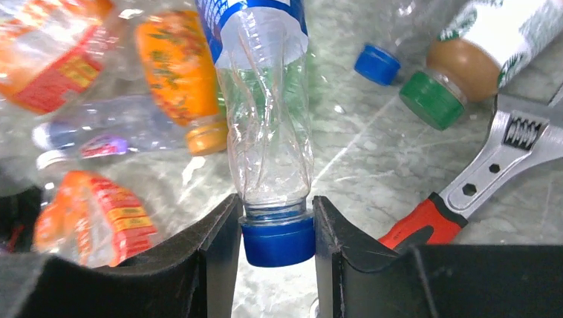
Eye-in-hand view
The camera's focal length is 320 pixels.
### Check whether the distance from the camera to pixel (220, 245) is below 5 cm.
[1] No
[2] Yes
1

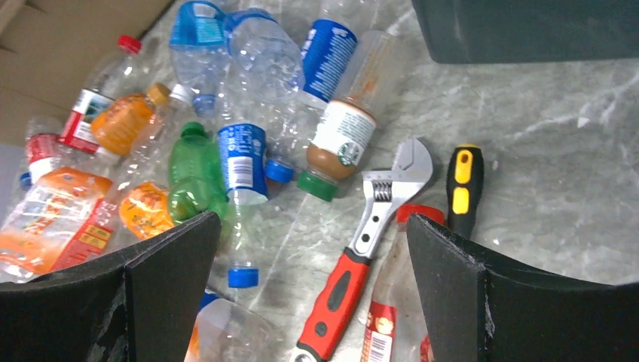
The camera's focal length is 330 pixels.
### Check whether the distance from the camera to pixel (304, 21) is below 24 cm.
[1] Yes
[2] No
2

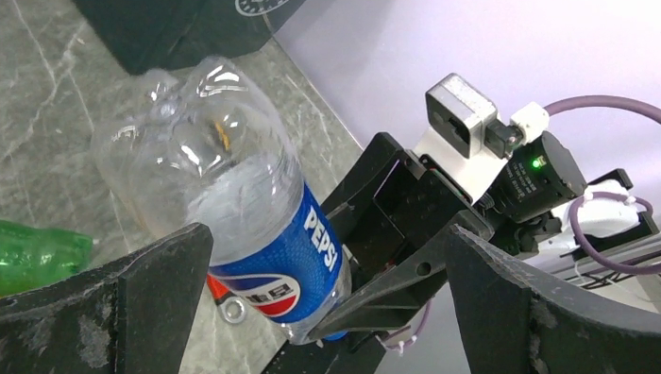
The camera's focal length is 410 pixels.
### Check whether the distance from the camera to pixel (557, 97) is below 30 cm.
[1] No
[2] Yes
1

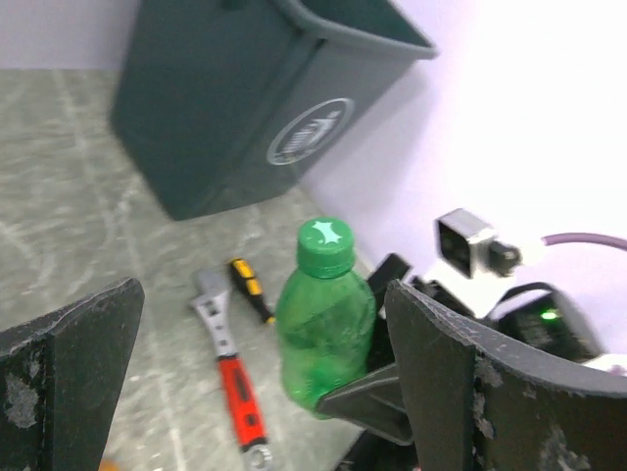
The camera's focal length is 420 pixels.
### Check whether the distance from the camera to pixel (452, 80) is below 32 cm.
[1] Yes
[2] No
2

